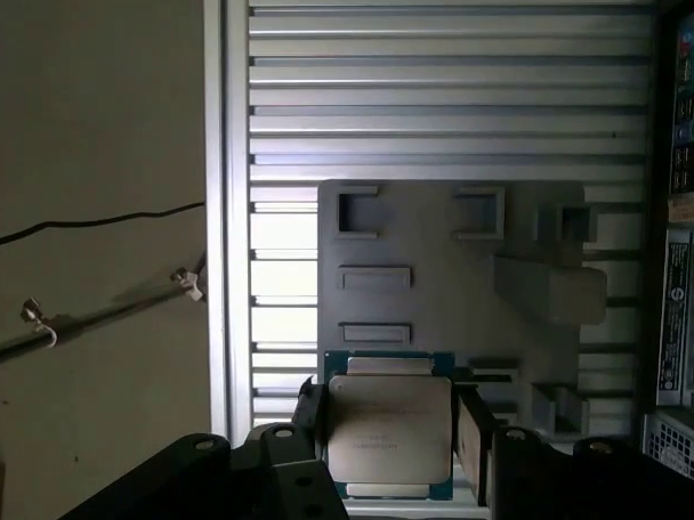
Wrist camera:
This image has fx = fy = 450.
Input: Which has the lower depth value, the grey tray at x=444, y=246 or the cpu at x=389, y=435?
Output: In this photo, of the grey tray at x=444, y=246 and the cpu at x=389, y=435, the one closer to the camera is the cpu.
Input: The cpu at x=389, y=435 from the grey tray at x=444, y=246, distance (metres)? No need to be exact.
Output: The segment joining the cpu at x=389, y=435 and the grey tray at x=444, y=246 has a length of 0.23 m.
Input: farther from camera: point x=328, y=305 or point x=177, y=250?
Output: Between point x=328, y=305 and point x=177, y=250, the greater distance from the camera belongs to point x=177, y=250.
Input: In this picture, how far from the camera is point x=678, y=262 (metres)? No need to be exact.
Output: Seen from the camera, point x=678, y=262 lies at a depth of 0.35 m.
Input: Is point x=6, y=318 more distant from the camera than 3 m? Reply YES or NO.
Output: NO
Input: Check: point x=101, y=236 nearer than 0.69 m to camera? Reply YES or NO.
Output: NO
